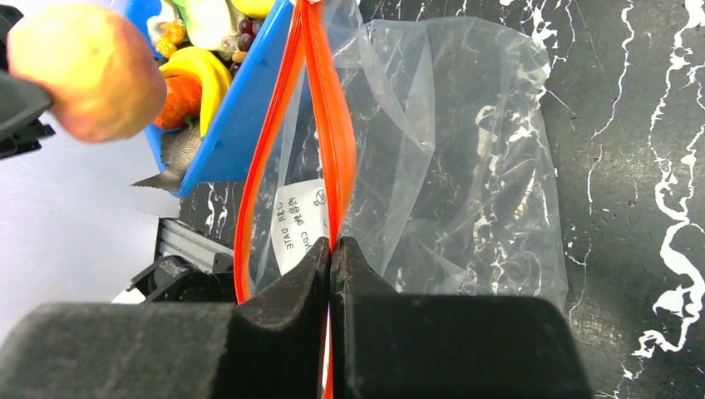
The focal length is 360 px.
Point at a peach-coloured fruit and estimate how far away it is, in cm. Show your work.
Pixel: (79, 50)
Edge pixels: (54, 101), (133, 25)
Apparent size = √((133 - 54)² + (101 - 25)²) = 110 px
True size ≈ 6.2 cm
Distance from the camera = focal length × true size / apparent size = 360 × 6.2 / 110 = 20.3 cm
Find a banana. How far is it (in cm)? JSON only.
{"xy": [192, 62], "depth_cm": 48.2}
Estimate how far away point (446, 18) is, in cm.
36.2
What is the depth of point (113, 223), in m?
0.666
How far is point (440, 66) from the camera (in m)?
0.363
